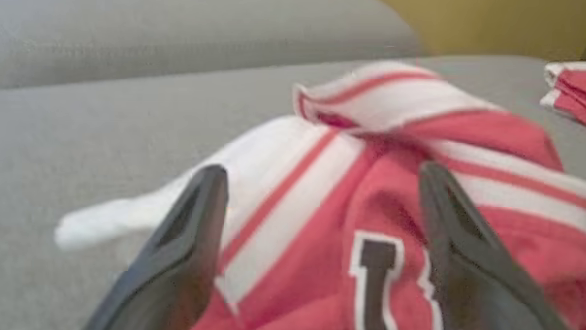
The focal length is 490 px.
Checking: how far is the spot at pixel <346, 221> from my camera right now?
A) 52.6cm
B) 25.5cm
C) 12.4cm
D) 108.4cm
C) 12.4cm

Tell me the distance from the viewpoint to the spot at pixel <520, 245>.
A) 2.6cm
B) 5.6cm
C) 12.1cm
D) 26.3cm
C) 12.1cm

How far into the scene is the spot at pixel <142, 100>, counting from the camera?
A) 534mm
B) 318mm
B) 318mm

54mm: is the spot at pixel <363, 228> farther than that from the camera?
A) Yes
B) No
A) Yes

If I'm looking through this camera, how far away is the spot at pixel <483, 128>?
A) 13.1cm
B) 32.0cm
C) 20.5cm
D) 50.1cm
A) 13.1cm

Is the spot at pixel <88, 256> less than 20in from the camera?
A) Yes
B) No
A) Yes

